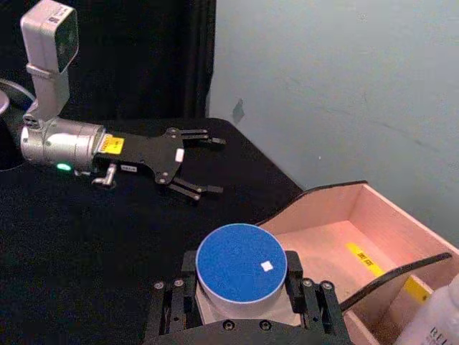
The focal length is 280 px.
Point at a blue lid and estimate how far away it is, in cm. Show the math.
Pixel: (241, 260)
Endpoints: (196, 263), (286, 263)
Size in the image = 286 - 196 = 90 px
Actual size ≈ 4.6 cm
Depth = focal length · actual size / size in the image = 280 · 4.6 / 90 = 14.3 cm
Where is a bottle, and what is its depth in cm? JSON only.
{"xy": [434, 326], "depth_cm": 16.3}
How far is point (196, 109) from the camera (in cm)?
97.3
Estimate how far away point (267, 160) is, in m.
0.658
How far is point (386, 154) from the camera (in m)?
0.395
